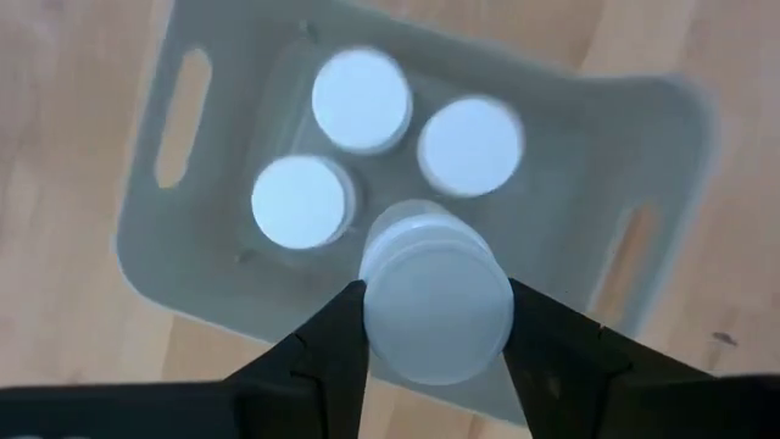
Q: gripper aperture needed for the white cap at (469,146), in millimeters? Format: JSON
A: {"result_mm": 39}
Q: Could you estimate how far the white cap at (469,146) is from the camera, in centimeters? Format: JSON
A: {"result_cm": 14.6}
